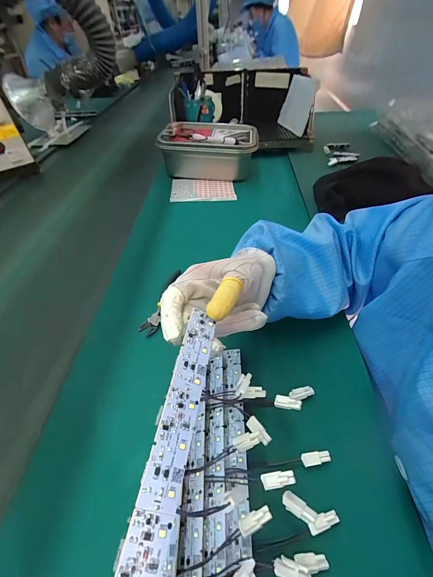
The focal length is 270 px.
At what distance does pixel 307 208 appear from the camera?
2.312 feet

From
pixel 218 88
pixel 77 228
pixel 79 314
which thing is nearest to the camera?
pixel 79 314

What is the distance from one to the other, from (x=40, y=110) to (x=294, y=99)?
862 millimetres

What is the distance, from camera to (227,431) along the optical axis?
0.28 meters

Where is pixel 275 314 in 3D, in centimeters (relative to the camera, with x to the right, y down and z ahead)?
(6.6, 2.9, 30.3)

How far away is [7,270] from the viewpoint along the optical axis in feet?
1.61

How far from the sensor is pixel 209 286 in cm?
25.3

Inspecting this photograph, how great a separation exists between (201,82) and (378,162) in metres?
0.62

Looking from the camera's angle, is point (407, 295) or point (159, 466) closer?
point (159, 466)

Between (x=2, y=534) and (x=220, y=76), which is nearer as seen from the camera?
(x=2, y=534)

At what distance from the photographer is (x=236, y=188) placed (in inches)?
26.51

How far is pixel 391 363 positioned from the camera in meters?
0.32

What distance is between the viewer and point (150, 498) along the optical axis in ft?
0.48

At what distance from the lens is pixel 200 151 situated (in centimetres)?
64.3

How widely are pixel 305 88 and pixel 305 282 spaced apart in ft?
2.71

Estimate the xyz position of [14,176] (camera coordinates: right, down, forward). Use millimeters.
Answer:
(-550, -306, 739)

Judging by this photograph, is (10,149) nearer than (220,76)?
Yes

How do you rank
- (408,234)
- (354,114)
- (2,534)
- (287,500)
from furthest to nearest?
1. (354,114)
2. (408,234)
3. (2,534)
4. (287,500)

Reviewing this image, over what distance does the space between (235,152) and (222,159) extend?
38mm

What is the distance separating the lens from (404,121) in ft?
2.60

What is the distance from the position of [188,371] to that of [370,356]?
0.27 meters

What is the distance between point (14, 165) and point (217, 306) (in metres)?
0.82

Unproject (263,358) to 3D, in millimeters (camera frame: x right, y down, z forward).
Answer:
(61, 90, 350)
